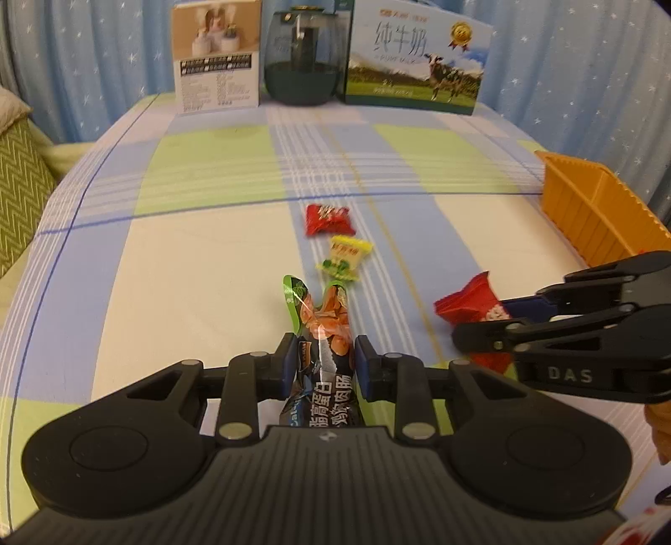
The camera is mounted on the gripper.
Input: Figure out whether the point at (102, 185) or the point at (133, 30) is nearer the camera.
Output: The point at (102, 185) is closest.
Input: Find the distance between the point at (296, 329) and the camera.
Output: Around 6.5 in.
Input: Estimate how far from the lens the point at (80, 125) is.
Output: Approximately 30.0 in.
